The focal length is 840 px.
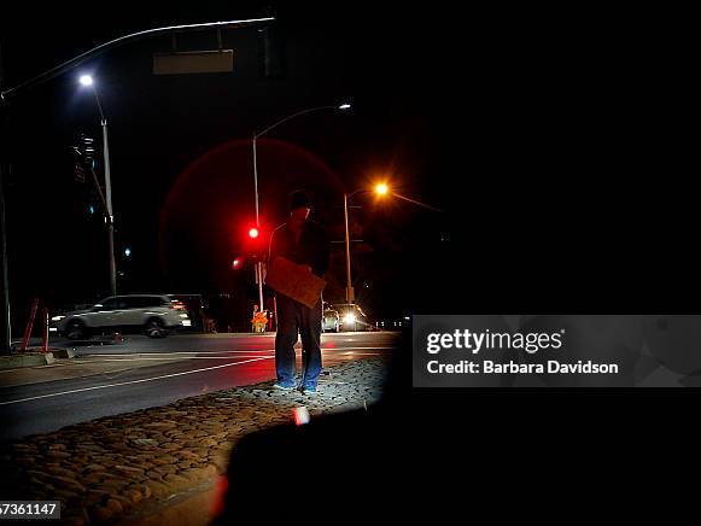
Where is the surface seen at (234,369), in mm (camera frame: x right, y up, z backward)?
(-1845, -1701, -13444)

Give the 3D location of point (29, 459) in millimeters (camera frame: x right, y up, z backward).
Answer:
(-2094, -1279, -5501)

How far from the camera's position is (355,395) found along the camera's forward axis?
838cm

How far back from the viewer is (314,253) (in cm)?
816

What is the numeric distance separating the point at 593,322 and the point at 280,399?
10.1ft

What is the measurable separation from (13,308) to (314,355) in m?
50.1

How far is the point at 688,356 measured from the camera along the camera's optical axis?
7.88 m

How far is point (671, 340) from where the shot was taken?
7.93 metres

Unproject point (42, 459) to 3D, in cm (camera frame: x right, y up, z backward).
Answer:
(-201, -128, -550)

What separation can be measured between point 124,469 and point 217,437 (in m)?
1.22

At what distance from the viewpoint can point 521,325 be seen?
8133 millimetres

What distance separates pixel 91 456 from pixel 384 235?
194 feet

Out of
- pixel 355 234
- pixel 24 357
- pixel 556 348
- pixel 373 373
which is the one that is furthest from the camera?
pixel 355 234

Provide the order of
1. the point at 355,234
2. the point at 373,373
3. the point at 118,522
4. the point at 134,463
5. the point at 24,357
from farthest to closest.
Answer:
the point at 355,234
the point at 24,357
the point at 373,373
the point at 134,463
the point at 118,522

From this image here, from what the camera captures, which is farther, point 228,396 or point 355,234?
point 355,234

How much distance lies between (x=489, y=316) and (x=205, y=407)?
2.83 meters

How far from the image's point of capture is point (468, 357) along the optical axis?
312 inches

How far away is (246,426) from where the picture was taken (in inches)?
267

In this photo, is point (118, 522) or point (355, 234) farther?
point (355, 234)

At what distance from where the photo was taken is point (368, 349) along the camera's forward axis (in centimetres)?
1817

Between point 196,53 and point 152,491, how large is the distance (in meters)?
9.05

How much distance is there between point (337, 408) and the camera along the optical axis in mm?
7468

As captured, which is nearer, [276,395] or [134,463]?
[134,463]
